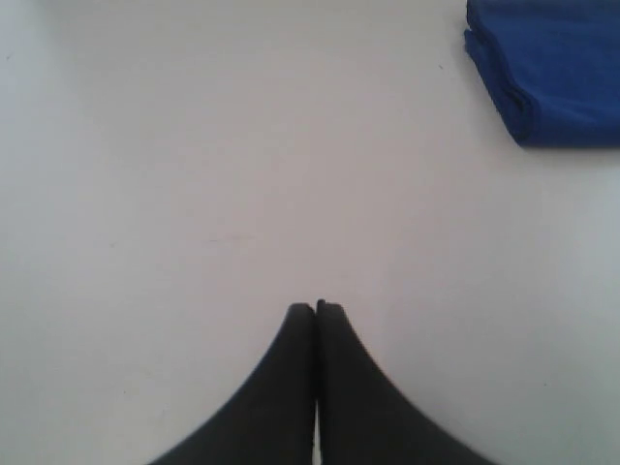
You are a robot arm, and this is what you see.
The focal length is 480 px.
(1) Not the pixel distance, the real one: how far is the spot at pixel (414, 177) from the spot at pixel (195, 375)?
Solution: 17.9 centimeters
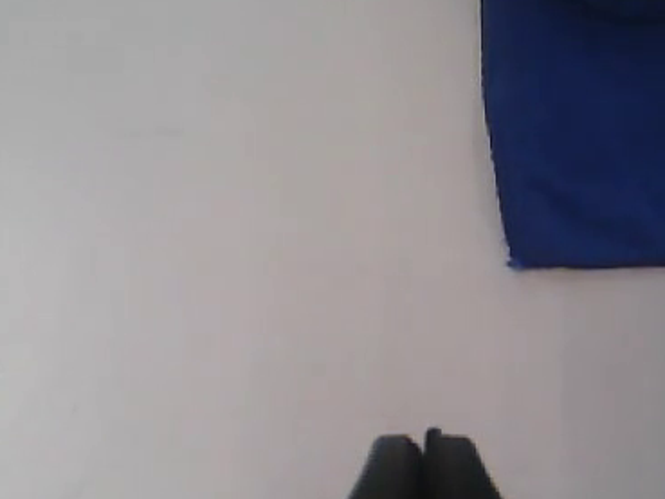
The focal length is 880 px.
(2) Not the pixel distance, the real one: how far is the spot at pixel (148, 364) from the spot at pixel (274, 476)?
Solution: 5.8 centimeters
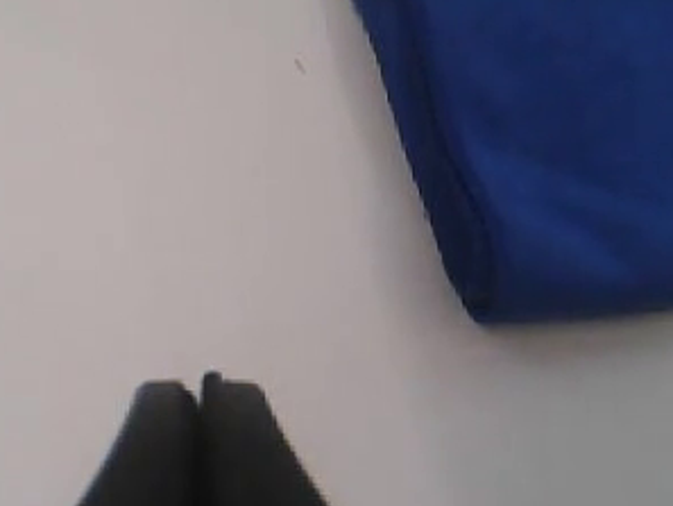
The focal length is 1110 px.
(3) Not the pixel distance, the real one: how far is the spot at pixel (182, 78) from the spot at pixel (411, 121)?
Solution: 8.1 centimeters
